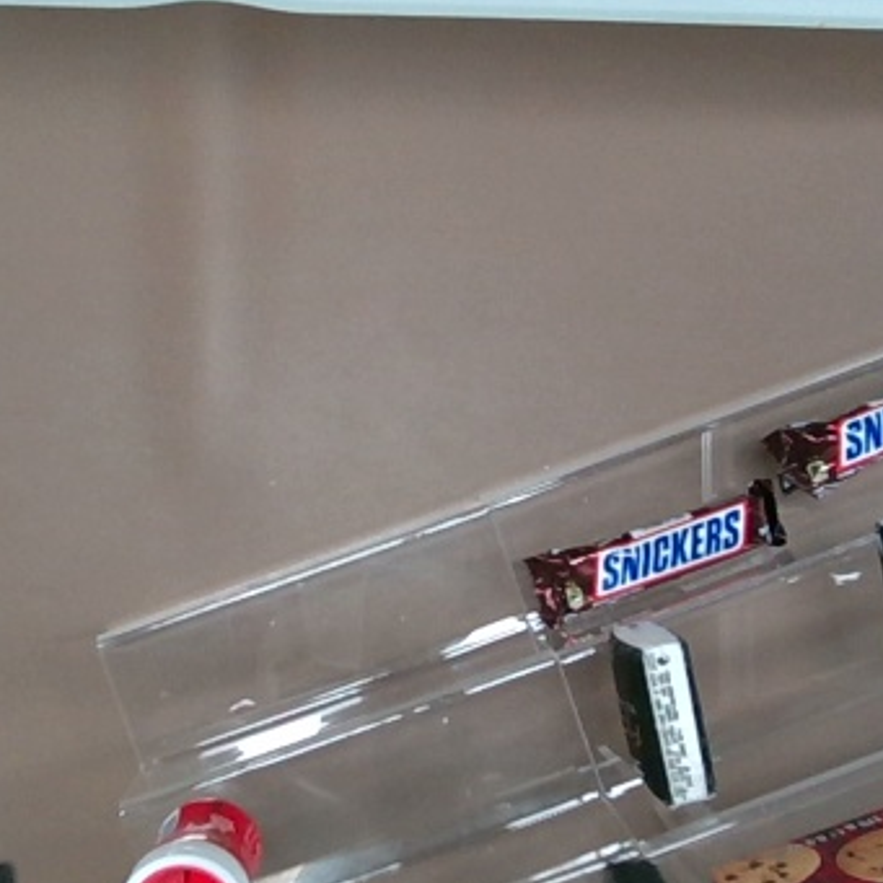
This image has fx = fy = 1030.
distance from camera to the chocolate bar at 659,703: 0.434m
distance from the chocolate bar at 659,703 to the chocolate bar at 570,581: 0.082m
